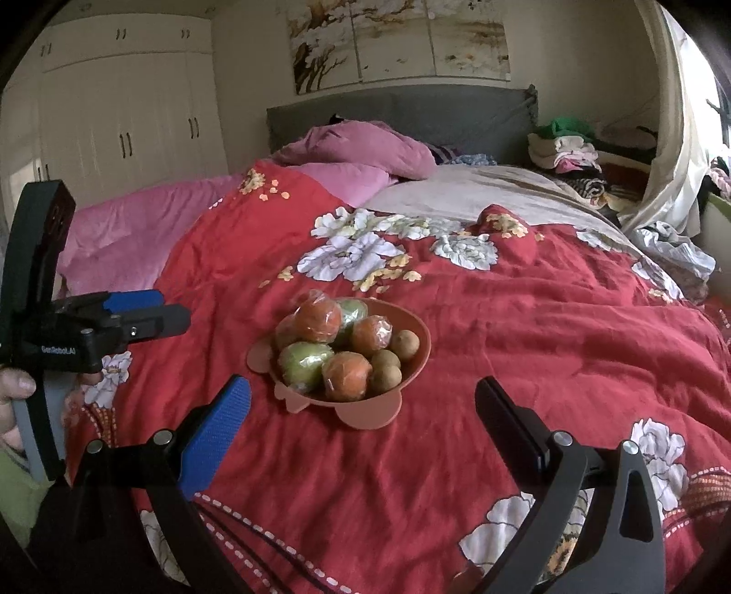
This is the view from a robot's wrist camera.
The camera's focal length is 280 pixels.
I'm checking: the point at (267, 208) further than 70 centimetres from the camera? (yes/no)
No
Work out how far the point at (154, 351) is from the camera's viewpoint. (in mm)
Approximately 261 millimetres
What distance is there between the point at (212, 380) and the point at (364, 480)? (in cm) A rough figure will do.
Approximately 17 centimetres
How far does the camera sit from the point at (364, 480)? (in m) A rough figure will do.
Approximately 0.15 metres
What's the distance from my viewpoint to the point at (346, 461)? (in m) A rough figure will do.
Approximately 0.16 metres
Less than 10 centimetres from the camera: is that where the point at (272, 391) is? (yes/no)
No
